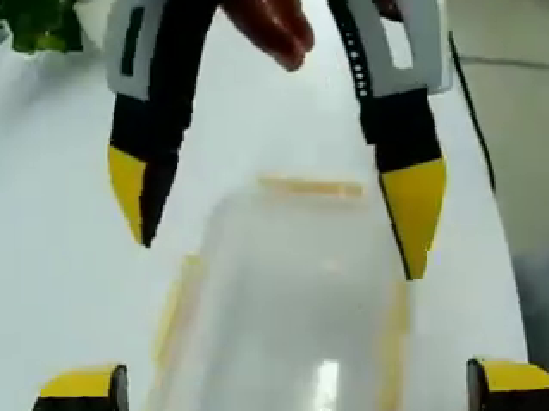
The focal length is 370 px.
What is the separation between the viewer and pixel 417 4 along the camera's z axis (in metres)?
0.078

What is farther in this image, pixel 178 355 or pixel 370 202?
pixel 370 202

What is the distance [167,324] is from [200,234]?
0.078m

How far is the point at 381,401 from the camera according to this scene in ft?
0.636

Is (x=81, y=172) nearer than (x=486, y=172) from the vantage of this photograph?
No

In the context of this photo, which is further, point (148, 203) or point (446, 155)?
point (446, 155)

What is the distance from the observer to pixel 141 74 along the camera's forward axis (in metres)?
0.118

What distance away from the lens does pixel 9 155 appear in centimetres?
42.6

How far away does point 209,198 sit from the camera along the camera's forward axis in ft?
1.029

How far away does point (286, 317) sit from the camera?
239 mm

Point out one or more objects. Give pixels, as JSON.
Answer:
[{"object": "black cable", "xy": [477, 116]}, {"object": "clear plastic food container", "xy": [288, 360]}]

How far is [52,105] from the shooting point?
482 mm

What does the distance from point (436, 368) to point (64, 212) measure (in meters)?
0.360

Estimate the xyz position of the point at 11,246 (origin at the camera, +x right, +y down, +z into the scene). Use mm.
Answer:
(-288, 46, 320)

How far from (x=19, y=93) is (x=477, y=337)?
77.7 centimetres

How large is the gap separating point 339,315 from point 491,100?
64.27 inches

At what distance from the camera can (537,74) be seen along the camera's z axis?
152.0cm

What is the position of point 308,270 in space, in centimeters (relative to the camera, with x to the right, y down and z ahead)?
(2.4, 4.7, 25.7)
